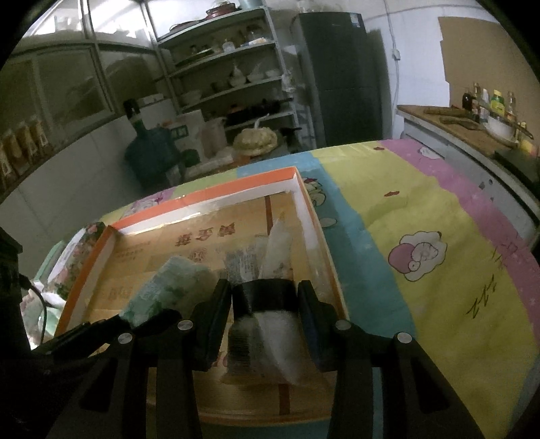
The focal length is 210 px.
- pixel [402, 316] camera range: 0.4 ft.
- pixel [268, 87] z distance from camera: 5.5 ft.
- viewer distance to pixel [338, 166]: 0.9 ft.
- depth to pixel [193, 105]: 5.1 ft.
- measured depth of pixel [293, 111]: 5.5 ft.
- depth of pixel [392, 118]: 5.0 ft.
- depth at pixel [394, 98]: 4.3 ft.
